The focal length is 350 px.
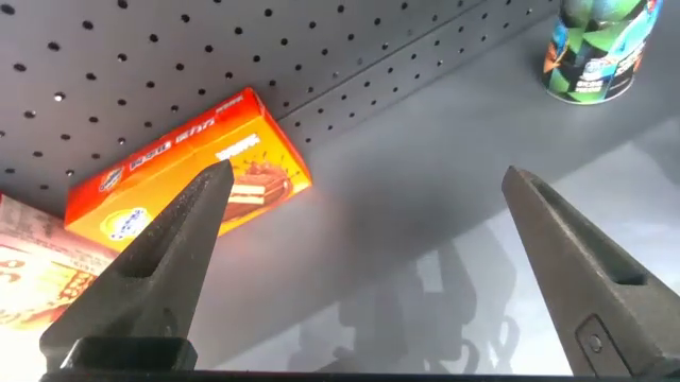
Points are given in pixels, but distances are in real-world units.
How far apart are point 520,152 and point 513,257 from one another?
3.65 inches

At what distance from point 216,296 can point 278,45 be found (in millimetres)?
216

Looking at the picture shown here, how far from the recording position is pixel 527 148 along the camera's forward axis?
289mm

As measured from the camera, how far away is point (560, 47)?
0.267 meters

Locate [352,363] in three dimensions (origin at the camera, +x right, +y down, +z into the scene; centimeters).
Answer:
(0.7, 11.6, 24.5)

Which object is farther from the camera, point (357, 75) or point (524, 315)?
point (357, 75)

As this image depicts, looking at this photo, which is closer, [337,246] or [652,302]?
[652,302]

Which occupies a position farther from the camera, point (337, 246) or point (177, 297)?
point (337, 246)

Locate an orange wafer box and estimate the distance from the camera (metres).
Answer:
(197, 159), 0.265 metres

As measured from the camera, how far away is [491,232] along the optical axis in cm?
26.2

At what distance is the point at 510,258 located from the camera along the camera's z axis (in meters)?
0.249

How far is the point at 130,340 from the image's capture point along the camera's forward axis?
0.066 m

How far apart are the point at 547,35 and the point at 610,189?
0.587 ft

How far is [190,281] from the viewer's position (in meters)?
0.095

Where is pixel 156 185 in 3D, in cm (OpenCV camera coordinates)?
(-14.0, -1.0, 26.5)

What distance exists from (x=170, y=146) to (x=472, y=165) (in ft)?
0.793

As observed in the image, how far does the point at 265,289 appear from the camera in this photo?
0.969 ft

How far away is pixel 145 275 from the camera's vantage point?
0.080 m
